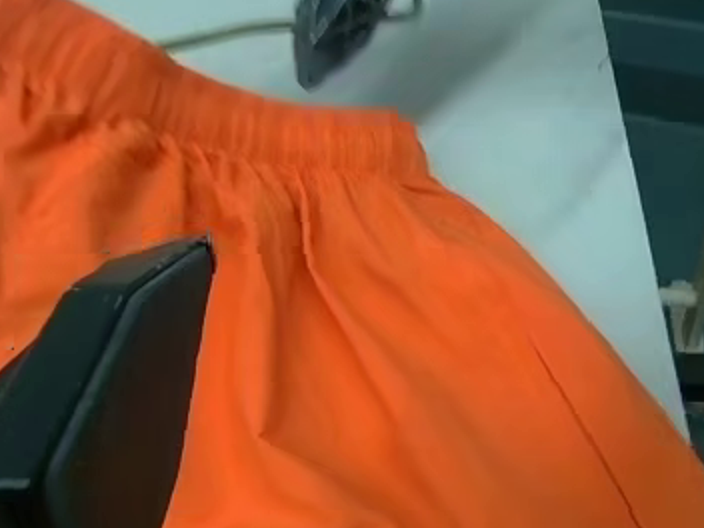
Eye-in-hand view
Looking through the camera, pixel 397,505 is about 23.2 cm away.
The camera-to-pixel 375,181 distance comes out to 31.2 cm.
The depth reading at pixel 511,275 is 27.5 cm.
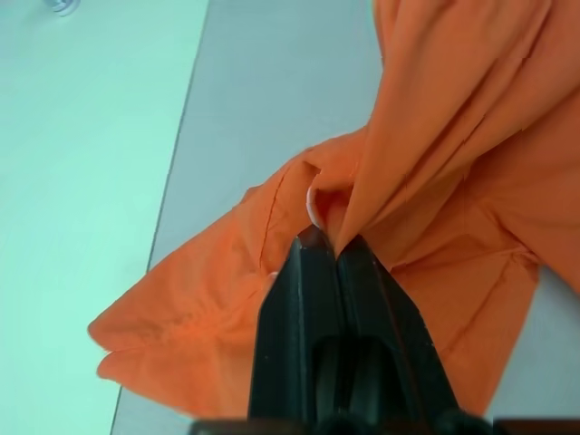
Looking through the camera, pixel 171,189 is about 29.9 cm away.
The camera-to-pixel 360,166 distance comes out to 7.7 cm.
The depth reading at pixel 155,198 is 30.5 cm.
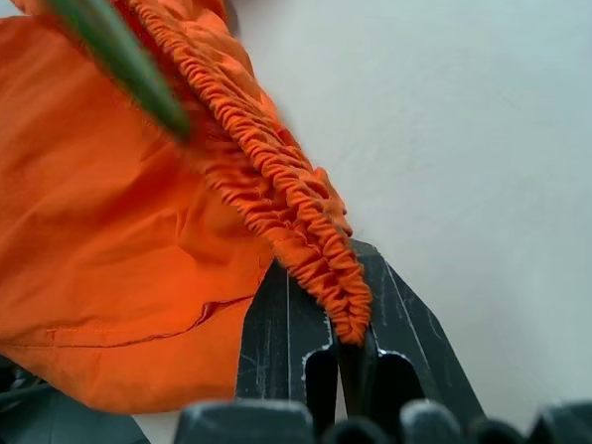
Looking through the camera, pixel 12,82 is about 22.9 cm away.
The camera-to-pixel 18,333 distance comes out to 16.1 cm.
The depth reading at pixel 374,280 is 6.8 cm.
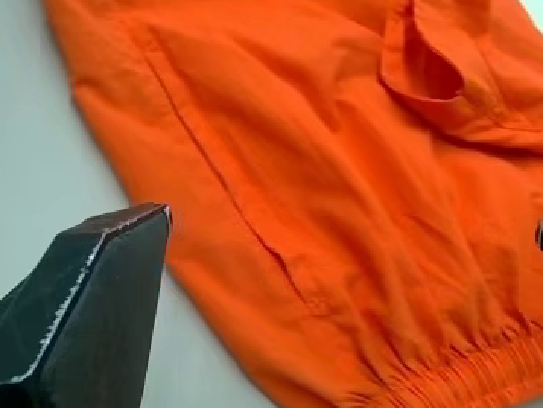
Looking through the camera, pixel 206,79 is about 24.5 cm away.
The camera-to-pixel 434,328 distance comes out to 21.9 cm.
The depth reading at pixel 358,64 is 29.0 cm.
